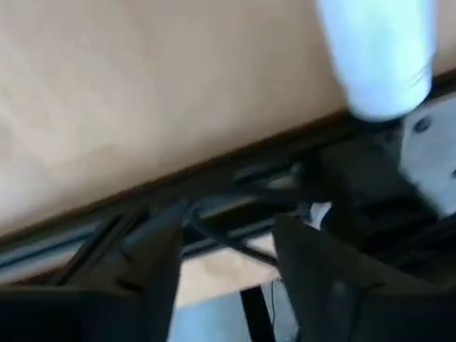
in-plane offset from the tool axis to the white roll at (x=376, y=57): Right by 7.4 cm, up by 5.6 cm.
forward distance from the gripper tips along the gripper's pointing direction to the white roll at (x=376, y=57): 5.8 cm.
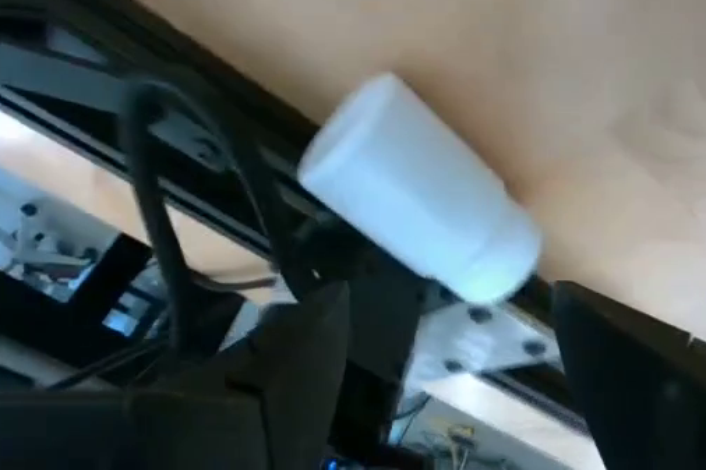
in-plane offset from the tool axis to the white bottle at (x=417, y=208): Left by 0.7 cm, up by 1.5 cm.
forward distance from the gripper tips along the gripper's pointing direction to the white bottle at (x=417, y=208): 2.3 cm.
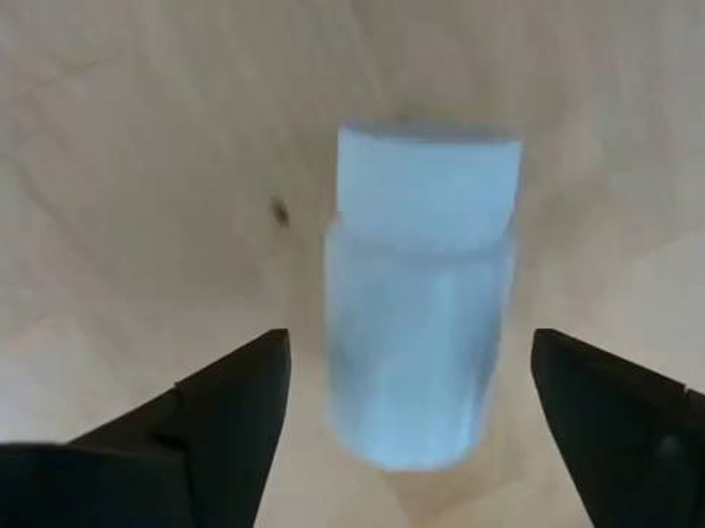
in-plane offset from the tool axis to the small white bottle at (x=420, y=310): Right by 0.1 cm, up by 1.3 cm.
